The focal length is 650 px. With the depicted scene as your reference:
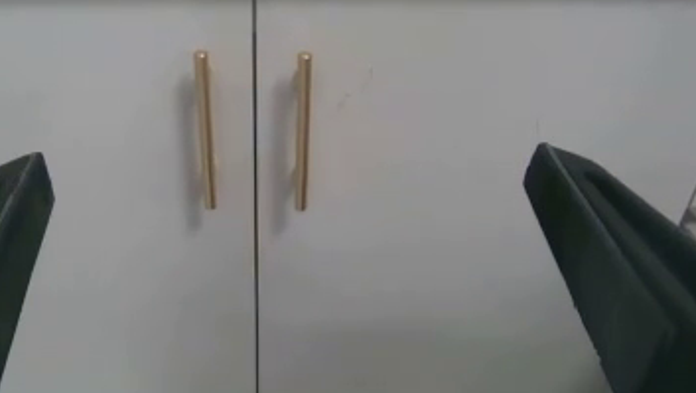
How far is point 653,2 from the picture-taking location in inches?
21.05

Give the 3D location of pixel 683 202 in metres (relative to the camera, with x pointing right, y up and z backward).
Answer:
(0.312, -0.006, -0.656)

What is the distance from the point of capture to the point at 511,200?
63.2cm

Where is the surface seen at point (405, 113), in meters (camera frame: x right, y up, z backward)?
(0.048, 0.071, -0.567)

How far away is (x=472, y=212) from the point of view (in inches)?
25.08

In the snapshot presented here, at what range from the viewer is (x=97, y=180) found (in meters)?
0.57

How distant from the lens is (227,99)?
0.54 meters

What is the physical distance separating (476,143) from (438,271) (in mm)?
151

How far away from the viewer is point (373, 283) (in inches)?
26.77

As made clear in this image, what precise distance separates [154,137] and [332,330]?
0.30 meters

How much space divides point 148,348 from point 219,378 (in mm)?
94

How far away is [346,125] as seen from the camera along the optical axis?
56.7 centimetres

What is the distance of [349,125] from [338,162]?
0.130ft

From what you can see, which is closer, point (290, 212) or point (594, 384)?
point (290, 212)

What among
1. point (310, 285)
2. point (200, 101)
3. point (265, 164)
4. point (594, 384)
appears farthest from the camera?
point (594, 384)

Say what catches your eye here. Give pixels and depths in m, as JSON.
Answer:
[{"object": "cabinet doors", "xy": [243, 212], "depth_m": 0.609}]

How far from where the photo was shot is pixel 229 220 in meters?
0.61

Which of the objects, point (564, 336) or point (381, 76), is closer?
point (381, 76)
